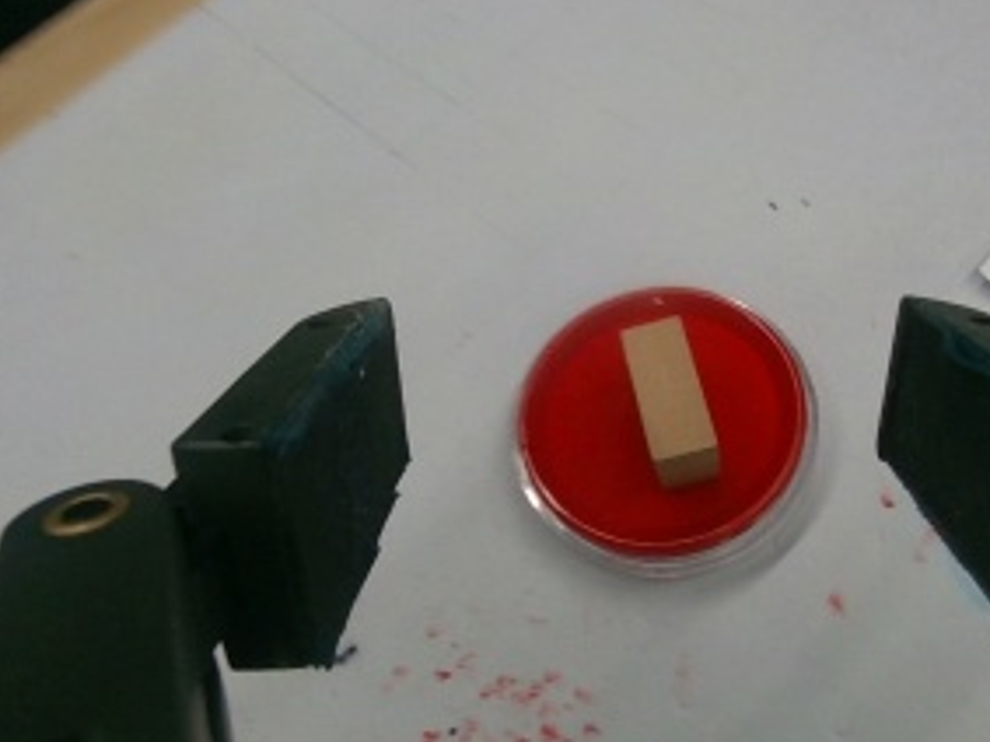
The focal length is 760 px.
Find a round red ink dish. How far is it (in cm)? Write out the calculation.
Position in the image: (662, 530)
Edges: (519, 432), (813, 432)
Size in the image = 813 - 519 = 294 px
Real size: about 7.6 cm
Distance = focal length * real size / size in the image = 760 * 7.6 / 294 = 19.6 cm
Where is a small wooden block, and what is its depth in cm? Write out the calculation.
Position in the image: (659, 355)
Edges: (648, 323), (693, 481)
Size in the image = sqrt((693 - 648)^2 + (481 - 323)^2) = 164 px
Real size: about 3.9 cm
Distance = focal length * real size / size in the image = 760 * 3.9 / 164 = 18.1 cm
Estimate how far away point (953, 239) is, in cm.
22.1
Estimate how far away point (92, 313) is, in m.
0.269
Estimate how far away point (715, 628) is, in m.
0.187
